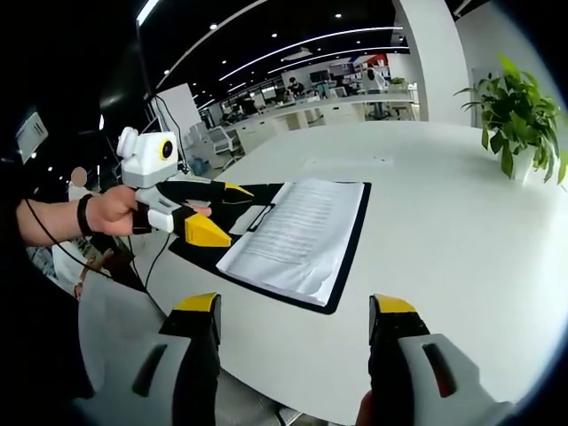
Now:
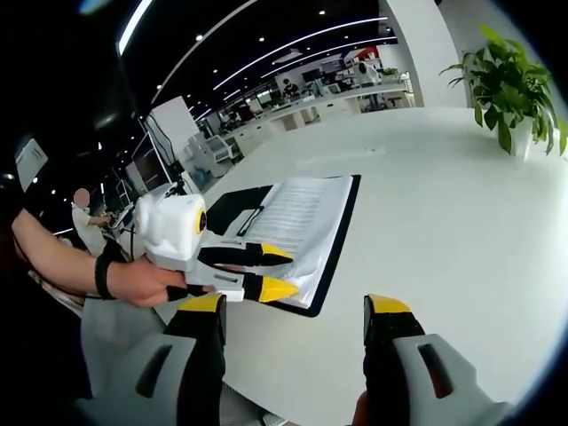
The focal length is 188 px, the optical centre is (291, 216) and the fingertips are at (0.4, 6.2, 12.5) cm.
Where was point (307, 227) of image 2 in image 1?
[321, 228]
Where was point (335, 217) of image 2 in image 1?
[348, 221]
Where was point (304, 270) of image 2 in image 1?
[320, 269]
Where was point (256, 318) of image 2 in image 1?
[270, 313]
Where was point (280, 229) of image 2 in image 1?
[294, 227]
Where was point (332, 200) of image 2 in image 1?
[345, 204]
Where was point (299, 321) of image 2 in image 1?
[315, 318]
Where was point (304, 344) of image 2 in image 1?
[320, 340]
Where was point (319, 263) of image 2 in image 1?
[334, 264]
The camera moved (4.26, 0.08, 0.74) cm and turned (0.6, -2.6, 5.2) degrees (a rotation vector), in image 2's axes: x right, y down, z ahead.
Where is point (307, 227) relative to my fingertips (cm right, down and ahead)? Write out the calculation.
In image 1: (321, 228)
Lens distortion: small
Without the rotation = (321, 228) rotated by (-0.6, 2.6, -5.2) degrees = (331, 227)
Shift in x = 331 - 307 = 24 px
Pixels from centre = 331 - 291 = 40 px
Depth = (focal length * move right - pixels from centre * move ahead) / shift = (188 * 4.26 - 40 * 0.74) / 24 = (800.88 - 29.6) / 24 = 771.28 / 24 = 32.1 cm
Right of the camera = (x - centre x) * depth / focal length = (307 - 291) * 32.1 / 188 = 2.7 cm
Down from the camera = (y - centre y) * depth / focal length = (227 - 216) * 32.1 / 188 = 1.9 cm
Offset = (right, down, depth) - fingertips = (2.7, 1.9, 32.1) - (0.4, 6.2, 12.5) = (2.3, -4.3, 19.6) cm
Between the fingers? no
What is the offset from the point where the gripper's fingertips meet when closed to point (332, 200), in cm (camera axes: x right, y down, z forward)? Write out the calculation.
In image 1: (345, 204)
Lens distortion: small
Without the rotation = (345, 204) rotated by (-0.6, 2.6, -5.2) degrees = (353, 201)
Shift in x = 353 - 332 = 21 px
Pixels from centre = 353 - 291 = 62 px
Depth = (focal length * move right - pixels from centre * move ahead) / shift = (188 * 4.26 - 62 * 0.74) / 21 = (800.88 - 45.88) / 21 = 755 / 21 = 36.0 cm
Right of the camera: about 8.0 cm
Down from the camera: about -3.3 cm
Offset = (right, down, depth) - fingertips = (8.0, -3.3, 36.0) - (0.4, 6.2, 12.5) = (7.6, -9.5, 23.5) cm
Between the fingers? no
